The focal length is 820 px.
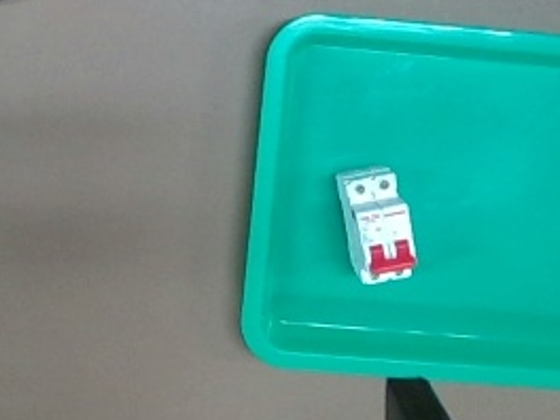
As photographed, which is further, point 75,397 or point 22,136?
point 75,397

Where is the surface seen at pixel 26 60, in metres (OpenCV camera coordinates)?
(-0.186, -0.109, 0.580)

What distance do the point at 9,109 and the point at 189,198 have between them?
0.491 feet

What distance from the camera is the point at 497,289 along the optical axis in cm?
66.3

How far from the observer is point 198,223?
62.5 centimetres

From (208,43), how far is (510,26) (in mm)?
223

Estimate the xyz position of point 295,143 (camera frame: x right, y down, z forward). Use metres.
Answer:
(0.011, -0.051, 0.617)

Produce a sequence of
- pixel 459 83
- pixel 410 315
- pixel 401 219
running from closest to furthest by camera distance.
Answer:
pixel 401 219, pixel 459 83, pixel 410 315

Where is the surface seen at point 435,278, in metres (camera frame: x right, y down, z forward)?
(0.118, 0.051, 0.656)

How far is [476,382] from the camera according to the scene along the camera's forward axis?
2.139ft

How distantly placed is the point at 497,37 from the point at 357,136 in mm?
123

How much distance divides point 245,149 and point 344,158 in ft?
0.246

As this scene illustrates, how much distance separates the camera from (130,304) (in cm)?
63.6

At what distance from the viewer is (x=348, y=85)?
61.0 cm

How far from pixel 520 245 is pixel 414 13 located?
0.196 m

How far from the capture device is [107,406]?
655 mm

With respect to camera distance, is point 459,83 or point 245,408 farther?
point 245,408

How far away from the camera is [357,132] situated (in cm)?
62.0

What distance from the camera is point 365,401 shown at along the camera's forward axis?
26.59 inches

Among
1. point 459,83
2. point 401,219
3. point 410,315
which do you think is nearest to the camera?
point 401,219

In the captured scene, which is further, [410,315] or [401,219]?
[410,315]

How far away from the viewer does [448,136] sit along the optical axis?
2.060ft

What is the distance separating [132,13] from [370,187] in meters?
0.211
